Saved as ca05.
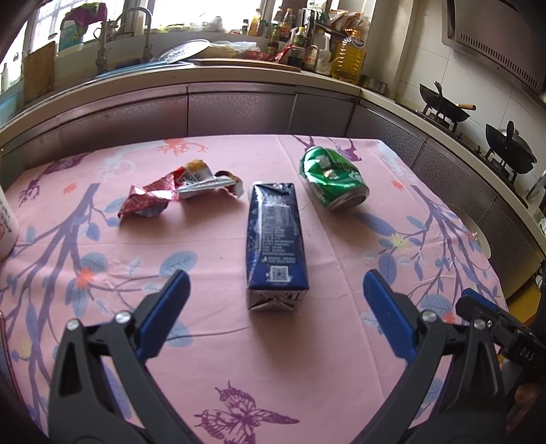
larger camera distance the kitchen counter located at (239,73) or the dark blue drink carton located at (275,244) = kitchen counter
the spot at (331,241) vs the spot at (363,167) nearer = spot at (331,241)
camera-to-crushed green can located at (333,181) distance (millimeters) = 253
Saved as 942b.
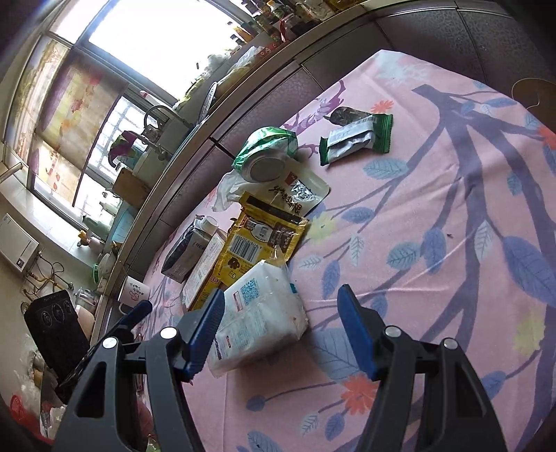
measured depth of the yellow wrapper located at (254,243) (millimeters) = 223
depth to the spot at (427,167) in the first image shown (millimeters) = 678
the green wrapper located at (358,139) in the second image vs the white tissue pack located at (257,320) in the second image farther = green wrapper
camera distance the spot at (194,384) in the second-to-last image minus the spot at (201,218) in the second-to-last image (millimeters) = -120
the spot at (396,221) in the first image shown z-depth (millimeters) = 296
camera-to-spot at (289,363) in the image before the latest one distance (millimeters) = 141
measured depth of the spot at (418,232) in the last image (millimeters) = 122
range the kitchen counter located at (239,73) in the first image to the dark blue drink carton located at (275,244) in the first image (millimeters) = 565
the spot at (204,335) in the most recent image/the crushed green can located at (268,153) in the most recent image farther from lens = crushed green can located at (268,153) in the most recent image
